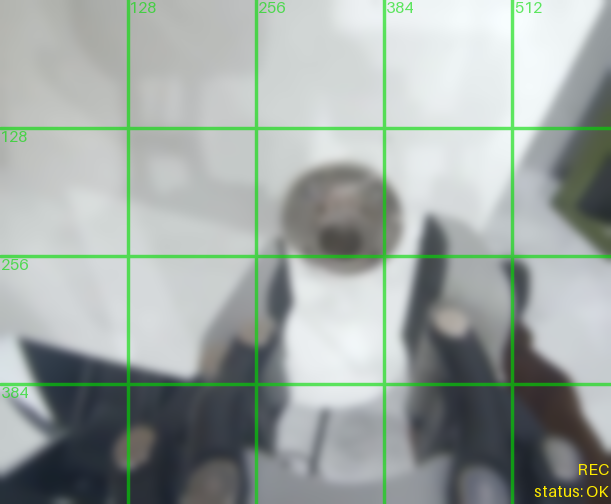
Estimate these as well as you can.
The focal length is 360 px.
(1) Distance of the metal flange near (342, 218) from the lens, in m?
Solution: Approx. 0.150 m.
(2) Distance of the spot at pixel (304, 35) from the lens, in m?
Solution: Approx. 0.134 m.
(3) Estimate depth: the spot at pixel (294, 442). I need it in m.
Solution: Approx. 1.320 m.
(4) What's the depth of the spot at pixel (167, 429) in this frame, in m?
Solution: Approx. 0.077 m.
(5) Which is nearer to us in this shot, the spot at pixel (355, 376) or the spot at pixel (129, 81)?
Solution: The spot at pixel (129, 81).
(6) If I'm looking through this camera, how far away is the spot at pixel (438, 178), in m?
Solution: Approx. 0.153 m.
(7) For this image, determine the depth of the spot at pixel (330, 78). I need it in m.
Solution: Approx. 0.140 m.
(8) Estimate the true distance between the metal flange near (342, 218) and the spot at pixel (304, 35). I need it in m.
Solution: Approx. 0.072 m.
